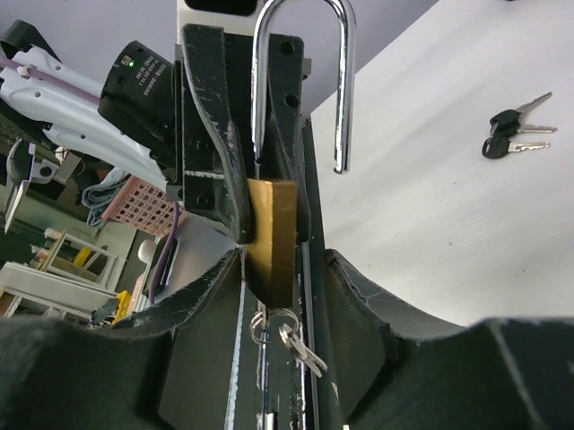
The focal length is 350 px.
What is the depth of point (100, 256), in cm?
413.4
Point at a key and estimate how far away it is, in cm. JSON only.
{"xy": [497, 147], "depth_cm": 32.9}
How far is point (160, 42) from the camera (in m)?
0.638
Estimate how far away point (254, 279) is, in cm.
13.1
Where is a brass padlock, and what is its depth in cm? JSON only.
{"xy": [270, 255], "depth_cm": 11.8}
